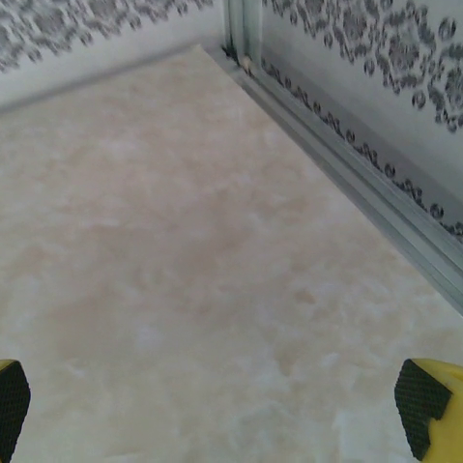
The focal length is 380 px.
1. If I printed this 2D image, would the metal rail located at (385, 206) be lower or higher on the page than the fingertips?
higher
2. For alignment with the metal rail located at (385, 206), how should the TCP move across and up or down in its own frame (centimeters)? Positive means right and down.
[+14.2, +4.0]
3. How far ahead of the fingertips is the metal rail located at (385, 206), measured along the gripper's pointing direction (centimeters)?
21.8
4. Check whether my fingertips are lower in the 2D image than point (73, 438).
no
